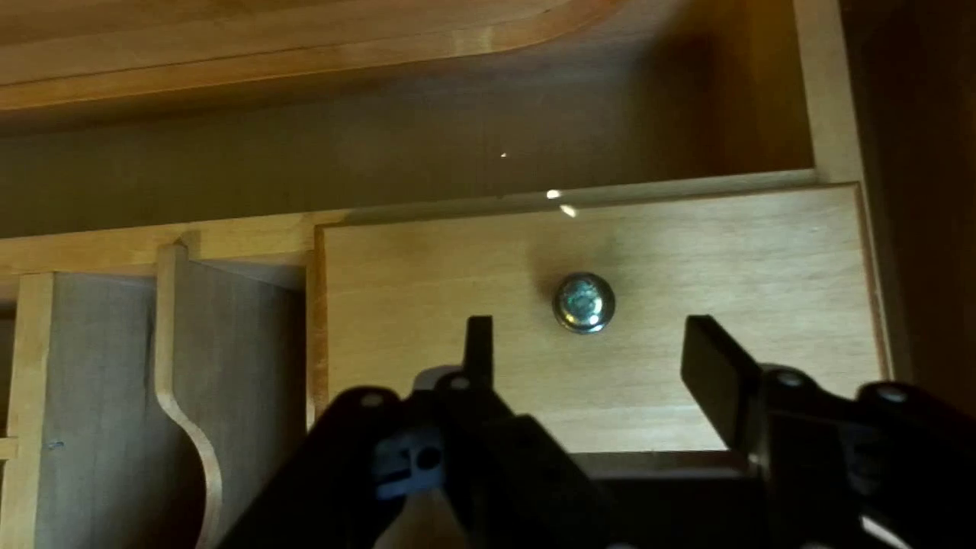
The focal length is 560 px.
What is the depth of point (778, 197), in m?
0.21
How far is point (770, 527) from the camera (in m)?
0.08
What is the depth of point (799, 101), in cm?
23.2
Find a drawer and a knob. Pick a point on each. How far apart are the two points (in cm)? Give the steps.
Drawer: at (465, 275), depth ≈ 21.3 cm
Knob: at (584, 303), depth ≈ 19.5 cm
Difference across the image ≈ 4.3 cm
Depth difference = 21.3 - 19.5 = 1.8 cm
Distance = sqrt(difference across the image^2 + depth difference^2) = sqrt(4.3^2 + 1.8^2) = 4.7 cm
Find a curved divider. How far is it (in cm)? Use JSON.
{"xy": [182, 397], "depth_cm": 24.1}
